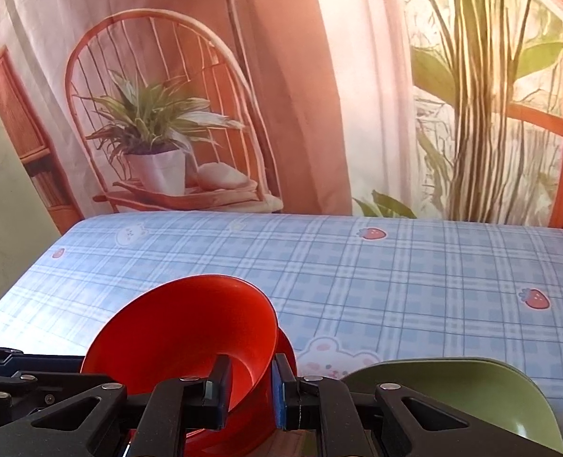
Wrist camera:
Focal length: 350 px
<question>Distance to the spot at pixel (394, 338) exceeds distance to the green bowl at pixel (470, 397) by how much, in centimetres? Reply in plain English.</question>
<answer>It's 7.5 centimeters deeper.</answer>
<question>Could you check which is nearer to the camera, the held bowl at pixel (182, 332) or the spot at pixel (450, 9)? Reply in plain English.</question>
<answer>The held bowl at pixel (182, 332) is closer.</answer>
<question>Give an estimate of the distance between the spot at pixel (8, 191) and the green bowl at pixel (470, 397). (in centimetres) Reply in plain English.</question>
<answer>Around 121.8 centimeters, point to point.</answer>
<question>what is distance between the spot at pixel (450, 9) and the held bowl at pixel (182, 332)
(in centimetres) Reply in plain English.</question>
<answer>It comes to 40.4 centimeters.</answer>
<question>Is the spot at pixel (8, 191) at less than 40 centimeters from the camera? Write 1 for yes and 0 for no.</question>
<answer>0</answer>
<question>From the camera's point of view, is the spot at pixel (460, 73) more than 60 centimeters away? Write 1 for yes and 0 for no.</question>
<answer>0</answer>
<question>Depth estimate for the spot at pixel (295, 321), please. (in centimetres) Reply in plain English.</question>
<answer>Estimated at 29.4 centimeters.</answer>
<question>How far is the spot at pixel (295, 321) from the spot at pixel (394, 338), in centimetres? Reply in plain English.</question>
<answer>About 8.5 centimeters apart.</answer>
